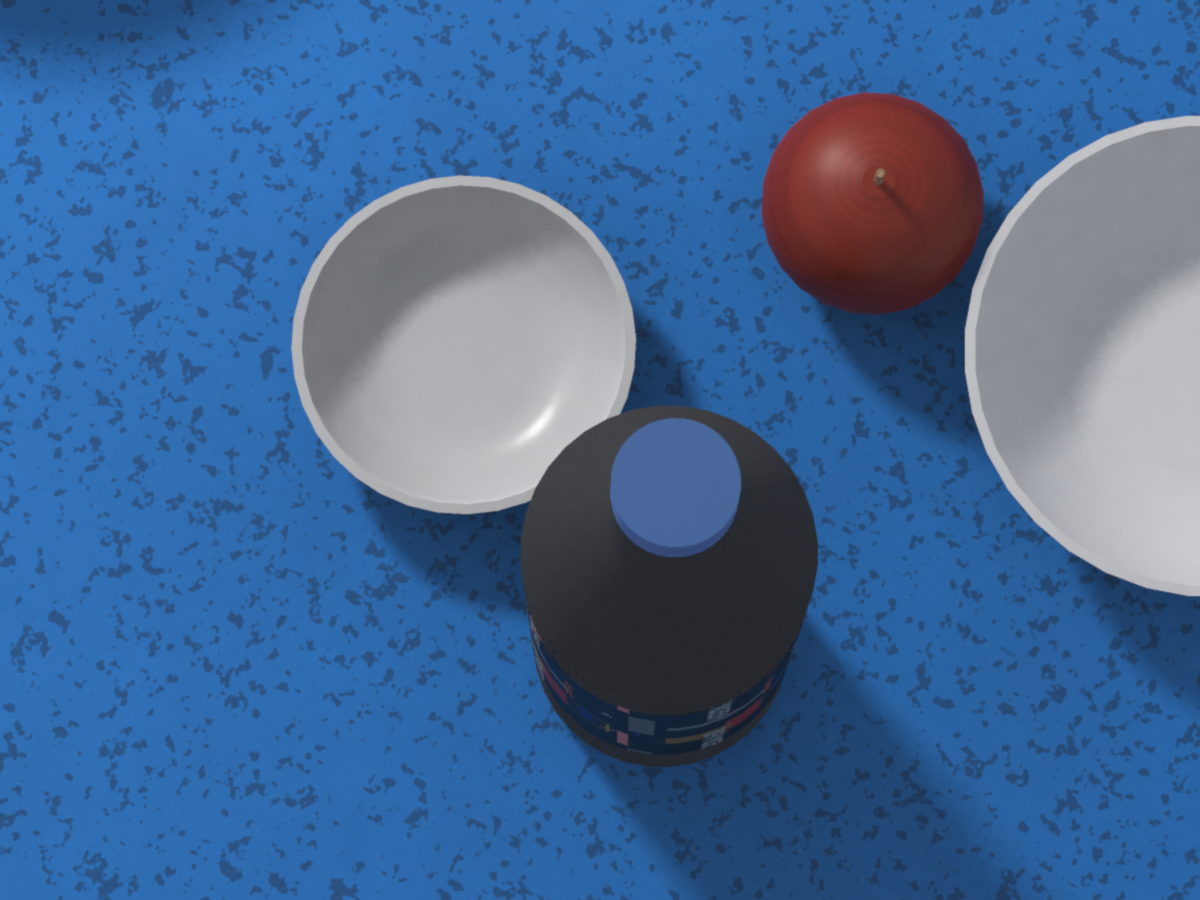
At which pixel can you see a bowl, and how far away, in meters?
[461,342], 1.327 meters

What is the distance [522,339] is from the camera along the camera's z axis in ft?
4.355

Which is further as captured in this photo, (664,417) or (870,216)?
(870,216)

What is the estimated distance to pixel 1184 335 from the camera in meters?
1.327

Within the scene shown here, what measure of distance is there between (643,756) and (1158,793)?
0.155 m

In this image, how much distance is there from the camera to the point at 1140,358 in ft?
4.350

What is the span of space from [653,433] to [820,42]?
0.350 m

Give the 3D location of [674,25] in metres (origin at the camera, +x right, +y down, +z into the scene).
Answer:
(0.023, -0.129, 1.347)

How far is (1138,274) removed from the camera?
133.0 centimetres

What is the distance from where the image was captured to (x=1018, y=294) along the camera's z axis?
1.312 m

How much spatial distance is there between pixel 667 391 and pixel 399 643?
0.361 ft

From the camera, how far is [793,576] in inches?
44.03

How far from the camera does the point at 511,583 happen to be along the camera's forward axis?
1319mm

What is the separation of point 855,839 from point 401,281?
0.702 ft

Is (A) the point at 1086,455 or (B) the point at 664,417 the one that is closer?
(B) the point at 664,417

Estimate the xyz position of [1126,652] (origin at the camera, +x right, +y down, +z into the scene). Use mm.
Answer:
(156, 60, 1316)

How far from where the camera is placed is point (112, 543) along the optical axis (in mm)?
1322
